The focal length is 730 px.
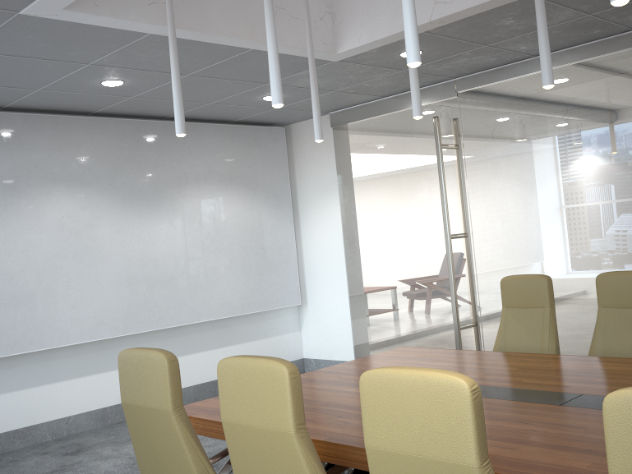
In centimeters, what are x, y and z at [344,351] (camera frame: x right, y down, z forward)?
(38, 152, 977)

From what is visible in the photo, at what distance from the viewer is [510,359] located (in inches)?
198

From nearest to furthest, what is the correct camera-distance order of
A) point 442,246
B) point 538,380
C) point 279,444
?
point 279,444
point 538,380
point 442,246

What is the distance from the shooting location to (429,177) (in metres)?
8.56

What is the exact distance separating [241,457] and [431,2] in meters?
4.14

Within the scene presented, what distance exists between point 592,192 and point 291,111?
3.85m

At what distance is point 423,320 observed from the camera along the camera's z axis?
28.7ft

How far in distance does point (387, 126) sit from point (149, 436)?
622 cm

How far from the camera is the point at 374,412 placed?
2352 mm

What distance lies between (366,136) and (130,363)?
6.26 meters

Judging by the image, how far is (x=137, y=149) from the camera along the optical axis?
333 inches

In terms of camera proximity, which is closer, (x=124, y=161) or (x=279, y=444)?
(x=279, y=444)

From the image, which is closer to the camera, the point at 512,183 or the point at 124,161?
the point at 512,183

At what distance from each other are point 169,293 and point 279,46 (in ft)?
12.1

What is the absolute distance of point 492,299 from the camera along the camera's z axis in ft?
26.4

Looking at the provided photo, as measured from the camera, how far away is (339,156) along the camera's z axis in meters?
9.57

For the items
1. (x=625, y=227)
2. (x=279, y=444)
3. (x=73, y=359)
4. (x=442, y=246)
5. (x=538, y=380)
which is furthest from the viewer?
(x=442, y=246)

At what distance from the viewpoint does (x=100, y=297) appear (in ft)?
26.3

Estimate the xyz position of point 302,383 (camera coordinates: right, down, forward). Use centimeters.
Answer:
(-9, 97, 487)

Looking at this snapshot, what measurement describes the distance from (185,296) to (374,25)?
416cm

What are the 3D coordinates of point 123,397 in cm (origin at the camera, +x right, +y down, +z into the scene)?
(-92, 76, 349)

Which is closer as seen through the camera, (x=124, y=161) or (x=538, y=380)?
(x=538, y=380)

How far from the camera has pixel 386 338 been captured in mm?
9183
